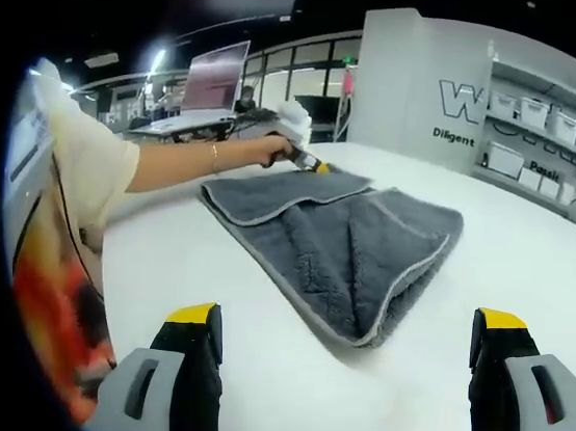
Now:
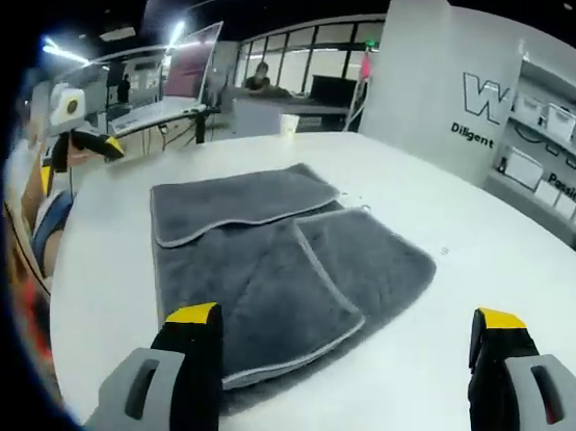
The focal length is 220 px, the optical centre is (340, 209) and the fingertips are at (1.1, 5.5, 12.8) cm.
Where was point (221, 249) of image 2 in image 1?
[308, 221]
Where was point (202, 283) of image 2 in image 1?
[308, 245]
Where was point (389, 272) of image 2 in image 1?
[436, 221]
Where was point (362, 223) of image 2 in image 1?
[401, 197]
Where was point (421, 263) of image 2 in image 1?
[453, 215]
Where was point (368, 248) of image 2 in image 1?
[414, 210]
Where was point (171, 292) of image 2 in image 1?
[277, 257]
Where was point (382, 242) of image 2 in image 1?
[421, 207]
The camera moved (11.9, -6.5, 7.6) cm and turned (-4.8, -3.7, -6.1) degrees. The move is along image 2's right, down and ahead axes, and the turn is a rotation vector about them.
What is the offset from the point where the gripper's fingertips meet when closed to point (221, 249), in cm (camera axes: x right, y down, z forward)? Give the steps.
Match in image 1: (308, 221)
Lens distortion: too large to triangulate
Depth ≈ 23.8 cm
Right of the camera ≈ -14.4 cm
Down from the camera ≈ 4.9 cm
Offset = (right, down, depth) - fingertips = (-14.4, 4.9, 23.8) - (1.1, 5.5, 12.8) = (-15.5, -0.6, 11.0) cm
Between the fingers? no
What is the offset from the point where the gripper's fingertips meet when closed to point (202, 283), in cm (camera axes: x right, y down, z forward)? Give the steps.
Match in image 1: (308, 245)
Lens distortion: too large to triangulate
Depth ≈ 19.1 cm
Right of the camera ≈ -14.7 cm
Down from the camera ≈ 7.8 cm
Offset = (right, down, depth) - fingertips = (-14.7, 7.8, 19.1) - (1.1, 5.5, 12.8) = (-15.8, 2.3, 6.3) cm
Between the fingers? no
